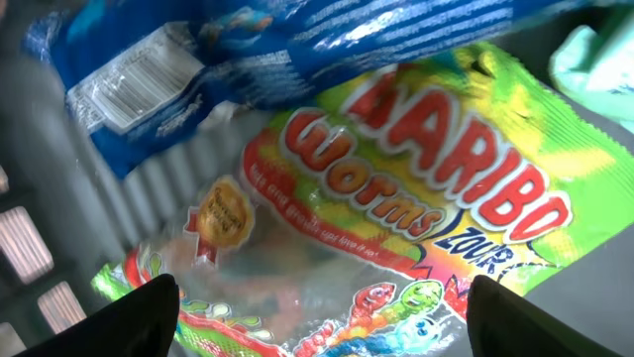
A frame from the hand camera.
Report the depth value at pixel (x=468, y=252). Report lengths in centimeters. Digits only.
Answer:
11.9
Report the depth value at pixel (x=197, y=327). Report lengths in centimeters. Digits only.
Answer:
13.3
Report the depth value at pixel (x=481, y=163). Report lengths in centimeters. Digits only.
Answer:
10.1
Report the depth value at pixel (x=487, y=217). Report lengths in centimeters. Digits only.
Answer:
11.1
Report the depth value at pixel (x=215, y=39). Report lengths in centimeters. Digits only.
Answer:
8.4
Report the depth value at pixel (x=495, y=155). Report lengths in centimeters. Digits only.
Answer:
10.1
